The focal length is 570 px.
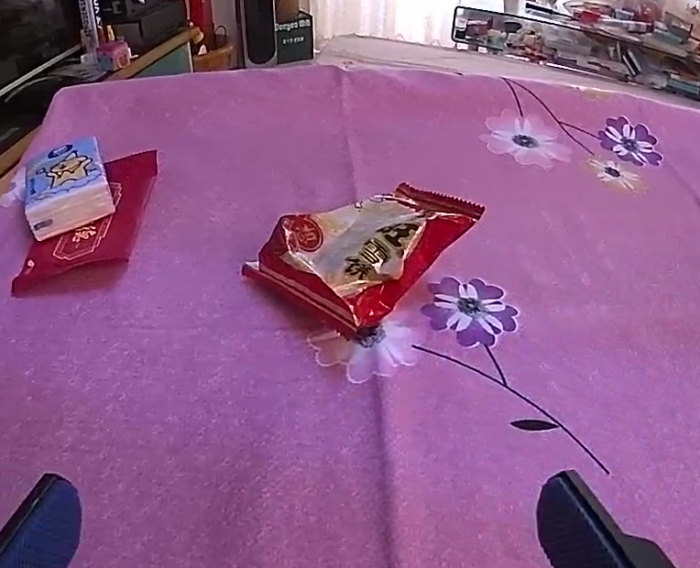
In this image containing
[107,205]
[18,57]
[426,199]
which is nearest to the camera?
[426,199]

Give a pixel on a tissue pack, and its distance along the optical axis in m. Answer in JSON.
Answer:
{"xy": [67, 187], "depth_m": 0.294}

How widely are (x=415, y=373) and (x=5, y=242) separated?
0.837 feet

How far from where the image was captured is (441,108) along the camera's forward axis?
0.419 metres

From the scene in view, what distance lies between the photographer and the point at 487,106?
0.425 metres

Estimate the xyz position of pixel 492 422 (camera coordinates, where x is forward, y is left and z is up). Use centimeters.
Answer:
(22.1, -5.9, -5.6)

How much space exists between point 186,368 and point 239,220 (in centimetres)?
11.2

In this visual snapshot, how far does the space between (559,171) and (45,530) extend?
0.381 m

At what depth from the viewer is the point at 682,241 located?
327 mm

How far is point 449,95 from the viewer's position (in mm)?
424

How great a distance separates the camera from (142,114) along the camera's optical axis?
39.7cm

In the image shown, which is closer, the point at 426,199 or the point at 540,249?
the point at 426,199

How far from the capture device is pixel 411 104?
1.370ft

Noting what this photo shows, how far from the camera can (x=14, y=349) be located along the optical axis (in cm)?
23.8

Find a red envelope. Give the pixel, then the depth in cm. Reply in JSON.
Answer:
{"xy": [92, 246], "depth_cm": 29.2}

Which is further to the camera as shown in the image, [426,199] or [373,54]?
[373,54]

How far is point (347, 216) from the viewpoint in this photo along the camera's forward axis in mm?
265

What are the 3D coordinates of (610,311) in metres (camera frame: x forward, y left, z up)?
(0.274, -0.137, -0.012)

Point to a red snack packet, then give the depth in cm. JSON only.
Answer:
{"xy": [363, 256], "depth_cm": 24.7}

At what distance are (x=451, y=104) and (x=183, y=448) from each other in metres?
0.330
